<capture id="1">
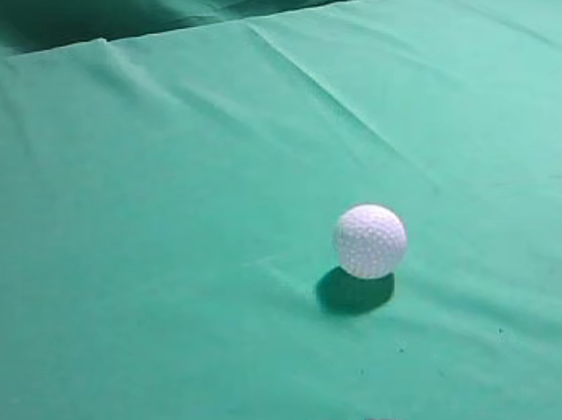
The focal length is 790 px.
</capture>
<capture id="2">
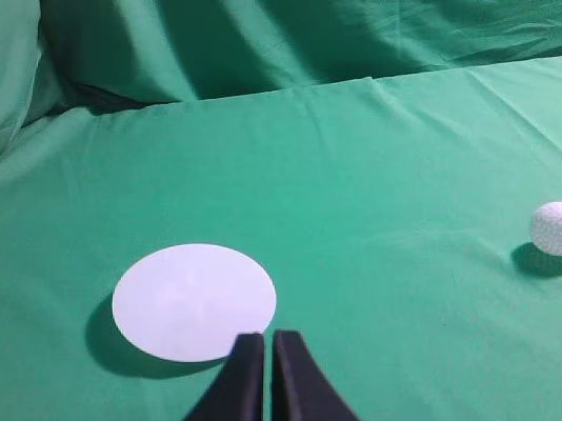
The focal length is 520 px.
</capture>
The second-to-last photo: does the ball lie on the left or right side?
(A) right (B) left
(A) right

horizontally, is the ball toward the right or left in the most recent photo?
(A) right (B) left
(A) right

